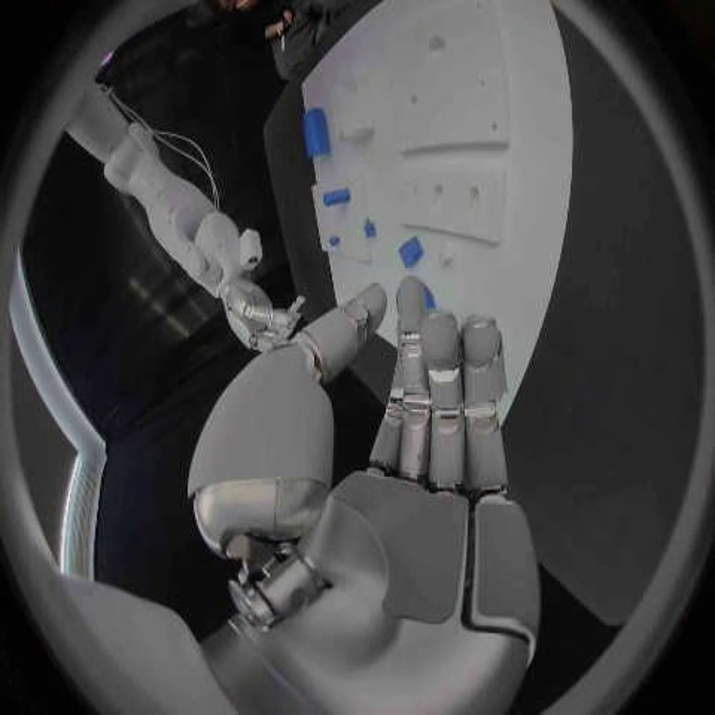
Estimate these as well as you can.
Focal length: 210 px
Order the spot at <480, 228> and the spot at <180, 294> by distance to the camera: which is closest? It's the spot at <480, 228>.
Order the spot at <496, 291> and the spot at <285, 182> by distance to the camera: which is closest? It's the spot at <496, 291>.
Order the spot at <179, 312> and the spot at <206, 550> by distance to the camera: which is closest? It's the spot at <206, 550>.
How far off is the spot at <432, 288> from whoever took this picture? Around 225 mm.
